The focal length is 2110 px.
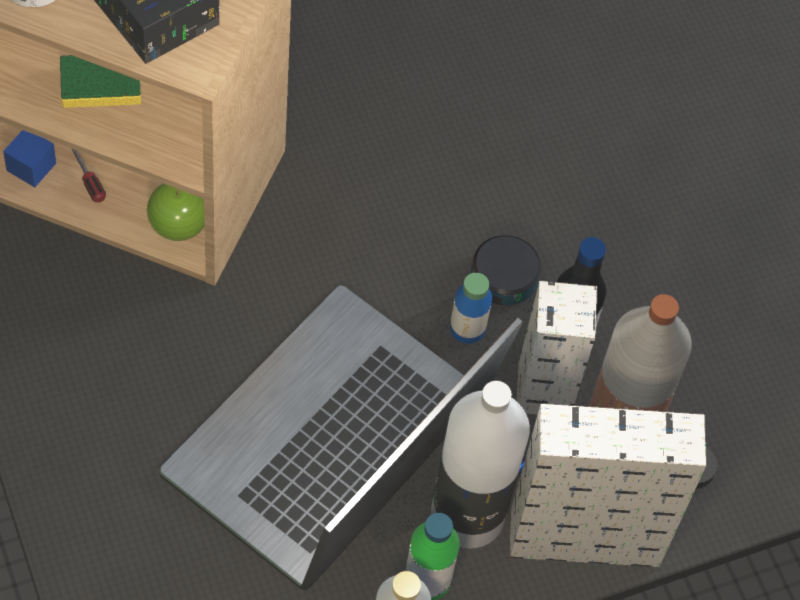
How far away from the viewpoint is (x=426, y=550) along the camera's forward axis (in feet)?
7.595

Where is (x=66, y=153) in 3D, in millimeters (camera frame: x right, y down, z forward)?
(-422, -185, 2669)

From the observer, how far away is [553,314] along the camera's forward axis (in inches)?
93.77

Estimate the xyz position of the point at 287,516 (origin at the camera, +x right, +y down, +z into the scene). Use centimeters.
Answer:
(-13.0, 25.1, 244.6)

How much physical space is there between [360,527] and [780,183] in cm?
74.8

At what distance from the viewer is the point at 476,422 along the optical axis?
7.324 feet

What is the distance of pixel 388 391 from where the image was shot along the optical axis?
253.4 cm

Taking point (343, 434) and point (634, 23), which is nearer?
point (343, 434)

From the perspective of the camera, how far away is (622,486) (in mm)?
2270

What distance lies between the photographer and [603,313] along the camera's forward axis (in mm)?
2623

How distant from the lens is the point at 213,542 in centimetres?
243.7

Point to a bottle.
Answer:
(481, 463)

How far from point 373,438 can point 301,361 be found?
0.133m

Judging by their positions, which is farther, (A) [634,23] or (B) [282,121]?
(A) [634,23]

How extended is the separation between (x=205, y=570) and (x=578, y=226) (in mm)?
659

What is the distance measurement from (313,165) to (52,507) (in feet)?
1.858

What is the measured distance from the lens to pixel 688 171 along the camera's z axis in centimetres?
273.6

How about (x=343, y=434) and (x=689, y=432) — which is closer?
(x=689, y=432)
